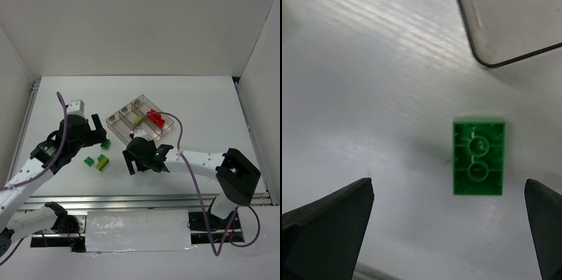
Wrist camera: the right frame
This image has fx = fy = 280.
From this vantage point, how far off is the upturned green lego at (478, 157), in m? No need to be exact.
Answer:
About 0.17m.
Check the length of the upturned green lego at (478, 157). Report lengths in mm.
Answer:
About 48mm.
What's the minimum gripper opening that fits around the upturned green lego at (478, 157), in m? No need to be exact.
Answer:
About 0.03m.
